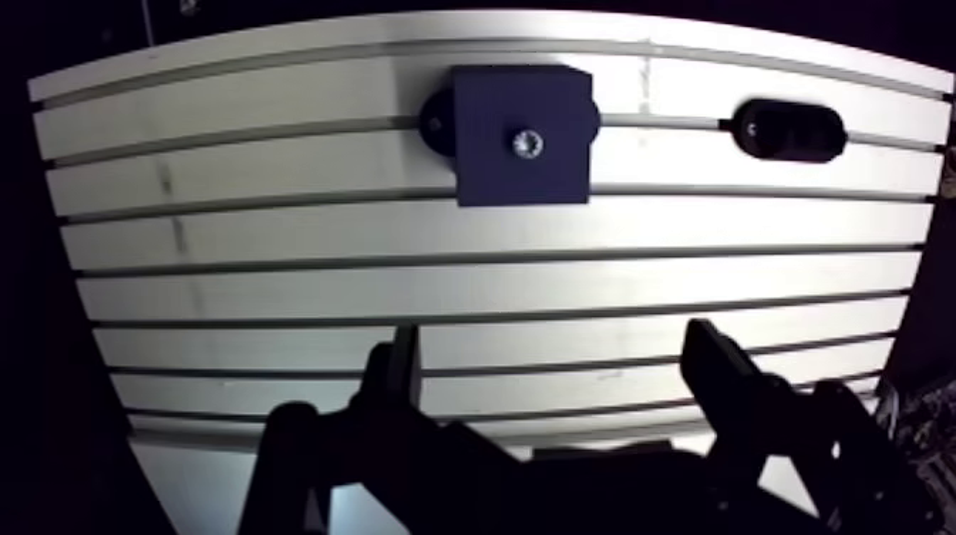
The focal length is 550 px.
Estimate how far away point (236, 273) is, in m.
0.396
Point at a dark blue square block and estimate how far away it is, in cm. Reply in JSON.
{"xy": [529, 98], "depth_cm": 27.7}
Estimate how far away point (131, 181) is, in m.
0.360
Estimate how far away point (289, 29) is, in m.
0.319
